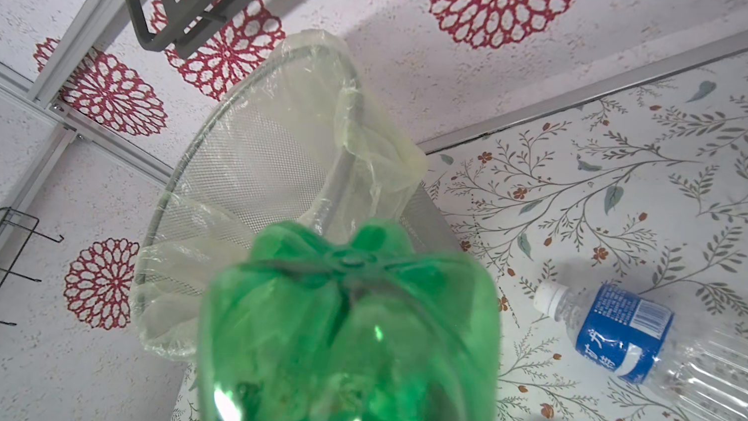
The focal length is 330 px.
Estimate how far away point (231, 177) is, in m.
0.395
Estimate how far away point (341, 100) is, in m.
0.216
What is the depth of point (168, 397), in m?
0.718
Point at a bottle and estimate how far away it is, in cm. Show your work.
Position in the image: (712, 373)
Endpoints: (657, 395), (696, 322)
Apparent size = √((696 - 657)² + (395 - 322)²) = 83 px
Physical size ≈ 6.6 cm
Distance from the camera = focal length · physical size / apparent size = 330 · 6.6 / 83 = 26.2 cm
